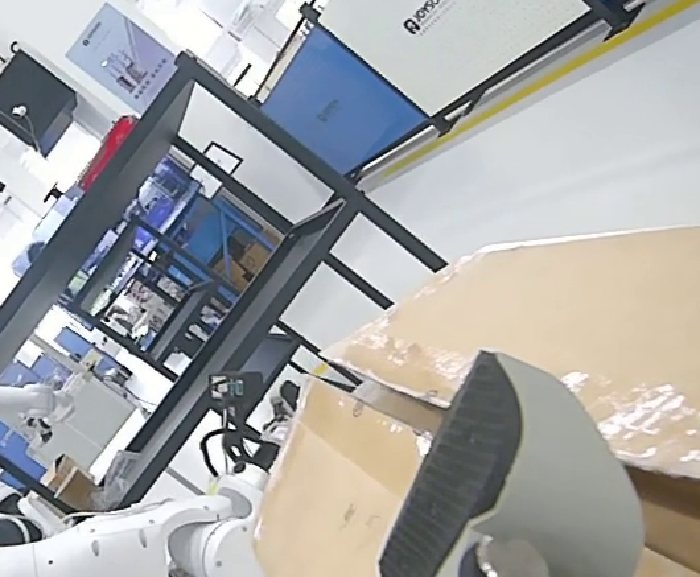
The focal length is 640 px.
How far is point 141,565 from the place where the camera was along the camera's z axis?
1.994 ft

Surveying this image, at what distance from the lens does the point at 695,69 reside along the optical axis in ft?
7.23

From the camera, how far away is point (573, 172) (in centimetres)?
237.2

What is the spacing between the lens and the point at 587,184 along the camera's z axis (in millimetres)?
2254

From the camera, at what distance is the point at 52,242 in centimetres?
90.2

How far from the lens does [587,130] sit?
2.52m
